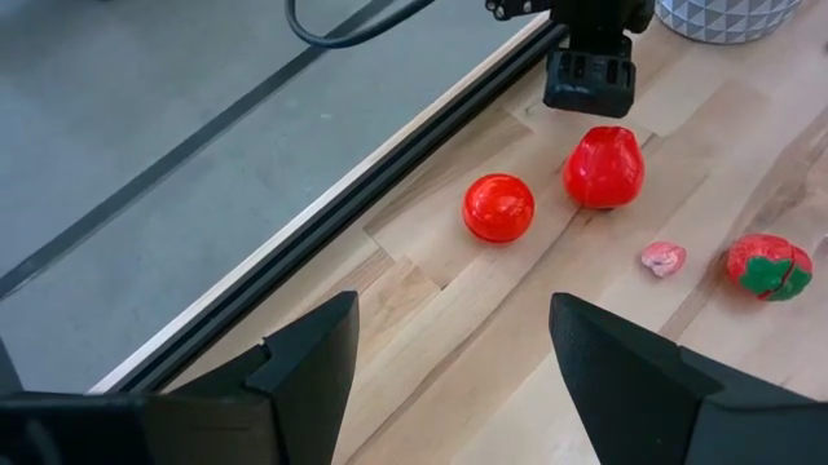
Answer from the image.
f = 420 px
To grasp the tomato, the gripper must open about 5 cm.
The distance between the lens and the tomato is 31 cm.
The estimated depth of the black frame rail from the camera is 37 cm.
